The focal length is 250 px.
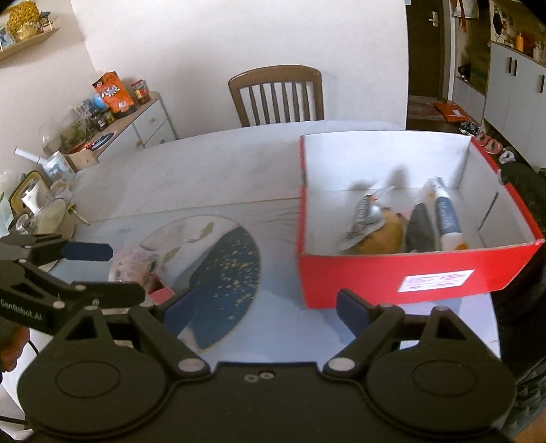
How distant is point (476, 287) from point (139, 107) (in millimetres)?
1350

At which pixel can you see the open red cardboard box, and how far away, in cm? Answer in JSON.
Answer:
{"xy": [410, 276], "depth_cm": 19.8}

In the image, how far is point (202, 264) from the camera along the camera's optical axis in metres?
0.348

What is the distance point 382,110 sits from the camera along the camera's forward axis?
3.455 feet

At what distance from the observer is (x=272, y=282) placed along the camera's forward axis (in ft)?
1.006

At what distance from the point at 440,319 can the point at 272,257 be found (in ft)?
0.874

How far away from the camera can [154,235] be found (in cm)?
41.0

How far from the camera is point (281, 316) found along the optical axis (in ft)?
0.904

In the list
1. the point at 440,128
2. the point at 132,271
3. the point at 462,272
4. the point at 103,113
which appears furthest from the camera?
the point at 440,128

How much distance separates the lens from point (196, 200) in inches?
17.62

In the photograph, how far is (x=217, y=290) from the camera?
1.034 feet

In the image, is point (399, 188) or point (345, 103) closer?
point (399, 188)

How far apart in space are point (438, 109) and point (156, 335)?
2.729 metres

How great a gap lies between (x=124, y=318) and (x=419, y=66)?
2.829 metres

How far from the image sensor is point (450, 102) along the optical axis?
183.3 centimetres

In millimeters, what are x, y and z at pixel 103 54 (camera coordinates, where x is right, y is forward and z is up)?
(-838, 855, 920)

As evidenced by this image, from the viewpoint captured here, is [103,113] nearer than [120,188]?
No

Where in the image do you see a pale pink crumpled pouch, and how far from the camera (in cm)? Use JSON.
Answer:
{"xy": [131, 264], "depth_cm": 32.4}

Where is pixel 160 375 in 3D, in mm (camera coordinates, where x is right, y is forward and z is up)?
(-25, 50, -34)
